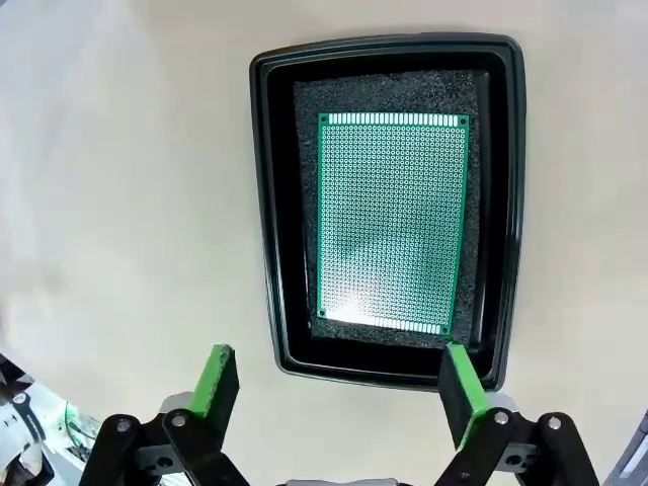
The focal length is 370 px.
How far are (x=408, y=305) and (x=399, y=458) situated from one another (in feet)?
0.456

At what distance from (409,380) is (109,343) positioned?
0.303 m

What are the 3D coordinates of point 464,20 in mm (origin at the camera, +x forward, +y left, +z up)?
(162, -76, 127)

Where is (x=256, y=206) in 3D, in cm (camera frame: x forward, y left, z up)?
(23.1, 4.5, 2.9)

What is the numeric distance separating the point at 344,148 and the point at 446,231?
7.0 centimetres

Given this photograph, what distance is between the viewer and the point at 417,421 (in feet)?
0.774

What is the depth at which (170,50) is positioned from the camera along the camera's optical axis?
0.722ft

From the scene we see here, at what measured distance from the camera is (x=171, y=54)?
221 millimetres

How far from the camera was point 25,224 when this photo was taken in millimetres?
335

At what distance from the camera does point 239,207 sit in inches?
9.25

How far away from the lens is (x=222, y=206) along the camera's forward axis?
9.40 inches

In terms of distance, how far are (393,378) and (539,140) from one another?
158 mm

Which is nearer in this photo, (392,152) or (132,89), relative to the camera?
(392,152)

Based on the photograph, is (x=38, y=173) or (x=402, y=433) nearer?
(x=402, y=433)

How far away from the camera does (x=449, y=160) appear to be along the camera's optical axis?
177mm

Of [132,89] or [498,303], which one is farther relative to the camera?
[132,89]

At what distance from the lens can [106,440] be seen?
7.8 cm

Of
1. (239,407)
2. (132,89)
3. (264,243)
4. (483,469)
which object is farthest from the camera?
(239,407)

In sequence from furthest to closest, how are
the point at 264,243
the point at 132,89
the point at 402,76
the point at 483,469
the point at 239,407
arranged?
the point at 239,407, the point at 132,89, the point at 264,243, the point at 402,76, the point at 483,469

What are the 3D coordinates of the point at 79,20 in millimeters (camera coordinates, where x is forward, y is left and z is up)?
(240, 237, 222)

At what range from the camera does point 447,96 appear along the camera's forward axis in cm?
17.0

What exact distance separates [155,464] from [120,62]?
289 mm

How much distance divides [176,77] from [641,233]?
32.2 centimetres
